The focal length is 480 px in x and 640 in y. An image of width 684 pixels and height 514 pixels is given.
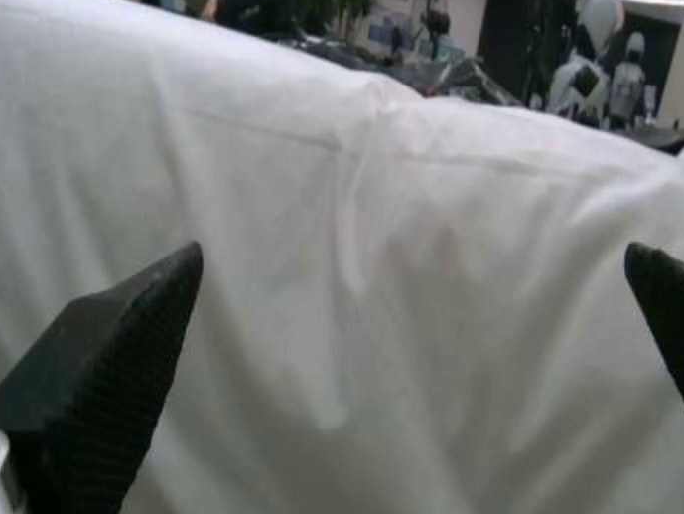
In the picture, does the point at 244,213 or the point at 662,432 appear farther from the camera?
the point at 244,213

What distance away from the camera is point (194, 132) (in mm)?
305

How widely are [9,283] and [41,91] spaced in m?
0.100

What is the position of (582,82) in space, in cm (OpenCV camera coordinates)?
(84.0, -45.8, 161.9)

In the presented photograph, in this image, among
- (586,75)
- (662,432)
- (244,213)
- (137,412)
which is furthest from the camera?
(586,75)

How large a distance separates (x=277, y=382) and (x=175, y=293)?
173 mm

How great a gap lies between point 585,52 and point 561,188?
1.774 meters

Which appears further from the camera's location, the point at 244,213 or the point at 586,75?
the point at 586,75

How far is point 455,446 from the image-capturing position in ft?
0.775

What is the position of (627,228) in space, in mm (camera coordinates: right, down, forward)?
(137, -10, 221)

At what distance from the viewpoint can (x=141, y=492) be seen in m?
0.320

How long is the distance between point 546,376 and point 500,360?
2.1 centimetres

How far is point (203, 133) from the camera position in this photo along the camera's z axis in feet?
0.996

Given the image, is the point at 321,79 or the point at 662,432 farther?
the point at 321,79

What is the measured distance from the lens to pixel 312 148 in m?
0.283

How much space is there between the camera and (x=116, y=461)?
88 millimetres

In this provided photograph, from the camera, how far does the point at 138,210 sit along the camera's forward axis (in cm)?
31.1

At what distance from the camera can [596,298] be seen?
8.62 inches

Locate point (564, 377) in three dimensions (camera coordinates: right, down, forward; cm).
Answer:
(10.4, 4.2, 21.9)

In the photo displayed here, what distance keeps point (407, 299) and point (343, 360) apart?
1.69 inches

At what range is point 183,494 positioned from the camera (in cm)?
30.8

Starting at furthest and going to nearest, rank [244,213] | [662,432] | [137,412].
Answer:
1. [244,213]
2. [662,432]
3. [137,412]

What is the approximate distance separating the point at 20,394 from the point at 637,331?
0.229m
